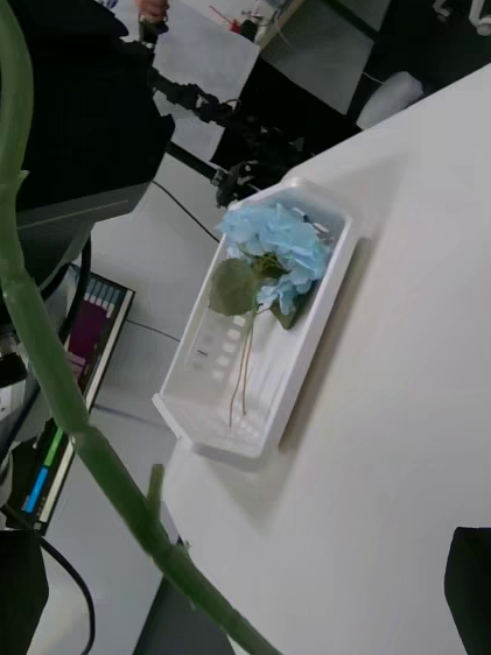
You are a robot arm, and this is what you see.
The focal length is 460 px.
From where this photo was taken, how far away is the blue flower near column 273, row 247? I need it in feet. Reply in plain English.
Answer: It's roughly 2.0 ft from the lens.
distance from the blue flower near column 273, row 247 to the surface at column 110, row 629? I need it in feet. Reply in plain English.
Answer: About 8.4 ft, straight-line.
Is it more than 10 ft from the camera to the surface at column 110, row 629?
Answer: nope
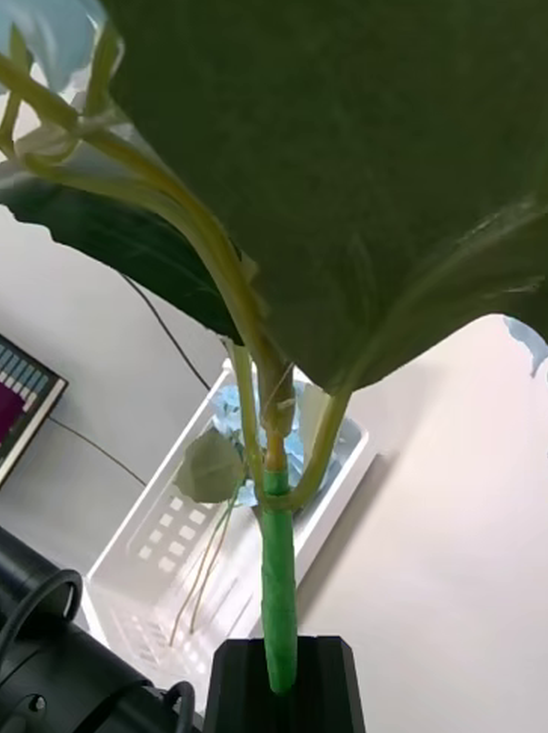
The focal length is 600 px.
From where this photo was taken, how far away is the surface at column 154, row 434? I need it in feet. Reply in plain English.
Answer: It's roughly 7.6 ft from the lens.
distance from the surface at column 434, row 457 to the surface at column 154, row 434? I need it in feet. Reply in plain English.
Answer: About 6.0 ft, straight-line.
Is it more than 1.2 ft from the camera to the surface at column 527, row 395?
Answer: yep
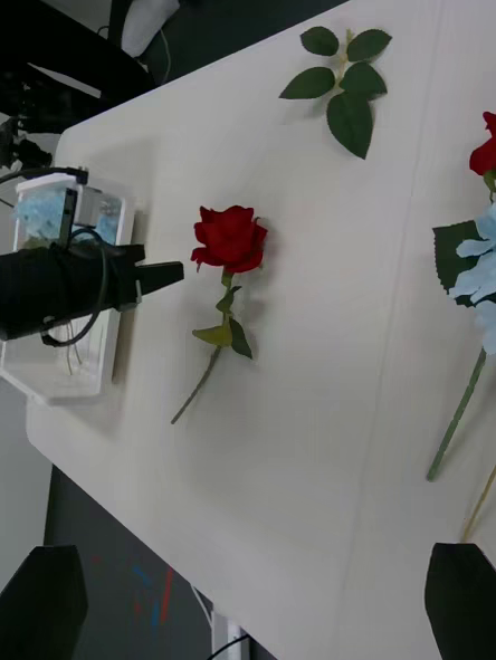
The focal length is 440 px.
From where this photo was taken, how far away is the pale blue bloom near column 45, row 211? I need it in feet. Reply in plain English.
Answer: It's roughly 2.2 ft from the lens.
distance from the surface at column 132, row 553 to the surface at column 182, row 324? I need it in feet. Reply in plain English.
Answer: About 5.7 ft, straight-line.
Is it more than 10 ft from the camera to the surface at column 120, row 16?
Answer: nope
